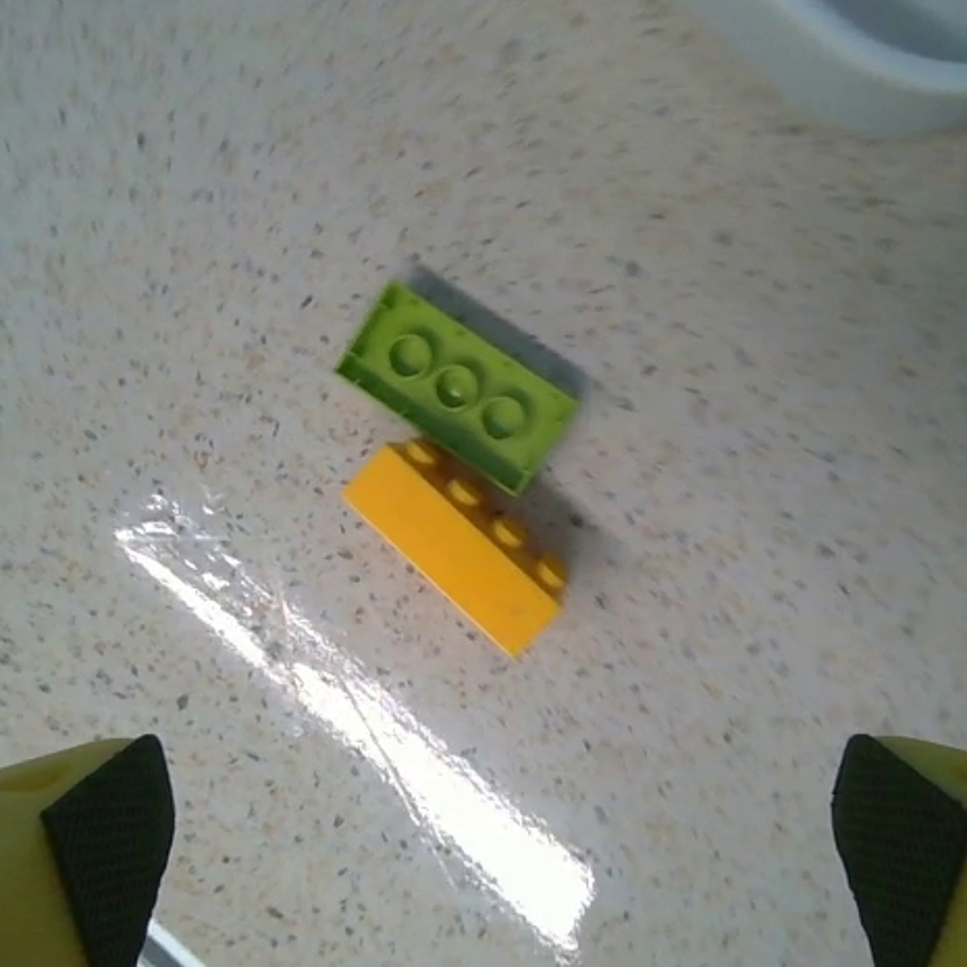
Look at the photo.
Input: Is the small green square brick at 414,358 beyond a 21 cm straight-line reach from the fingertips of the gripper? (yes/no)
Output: no
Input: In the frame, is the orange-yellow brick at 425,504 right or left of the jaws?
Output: left
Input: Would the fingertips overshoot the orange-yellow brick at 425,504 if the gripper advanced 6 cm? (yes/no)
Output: no
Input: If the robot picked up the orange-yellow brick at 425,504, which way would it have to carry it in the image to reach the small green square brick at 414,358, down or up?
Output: up
